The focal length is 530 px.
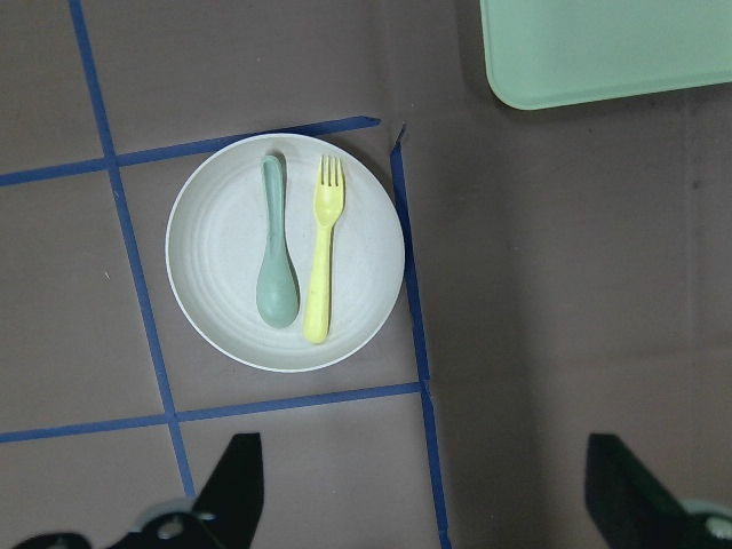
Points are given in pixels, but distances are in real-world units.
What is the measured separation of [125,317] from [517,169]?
0.364 m

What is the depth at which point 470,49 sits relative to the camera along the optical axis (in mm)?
425

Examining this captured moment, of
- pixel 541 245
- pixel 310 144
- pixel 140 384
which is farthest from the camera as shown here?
pixel 140 384

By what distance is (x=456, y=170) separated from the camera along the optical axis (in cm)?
44.3

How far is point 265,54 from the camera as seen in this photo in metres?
0.429

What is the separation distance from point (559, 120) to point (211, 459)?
43.0cm

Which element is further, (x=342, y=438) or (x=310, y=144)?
(x=342, y=438)

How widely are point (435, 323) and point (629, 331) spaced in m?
0.170

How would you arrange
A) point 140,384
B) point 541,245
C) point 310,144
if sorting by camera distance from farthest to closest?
1. point 140,384
2. point 541,245
3. point 310,144

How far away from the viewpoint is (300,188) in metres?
0.447

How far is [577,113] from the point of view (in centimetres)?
43.3

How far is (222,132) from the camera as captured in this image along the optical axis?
442 millimetres

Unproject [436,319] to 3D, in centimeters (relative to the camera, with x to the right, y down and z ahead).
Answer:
(5.9, 3.8, 46.7)

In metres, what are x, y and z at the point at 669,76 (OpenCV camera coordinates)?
(0.240, -0.161, 0.423)

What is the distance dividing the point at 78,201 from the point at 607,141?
448 millimetres

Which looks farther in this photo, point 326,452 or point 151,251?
point 326,452

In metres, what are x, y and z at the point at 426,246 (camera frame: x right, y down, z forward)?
(0.049, -0.026, 0.456)

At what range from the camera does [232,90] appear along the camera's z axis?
0.435 meters

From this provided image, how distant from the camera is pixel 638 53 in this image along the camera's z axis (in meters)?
0.419

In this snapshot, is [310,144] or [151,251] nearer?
[310,144]

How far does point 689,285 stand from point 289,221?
1.142 feet

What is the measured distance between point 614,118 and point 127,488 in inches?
21.51

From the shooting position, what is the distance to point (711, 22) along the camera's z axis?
1.362 feet
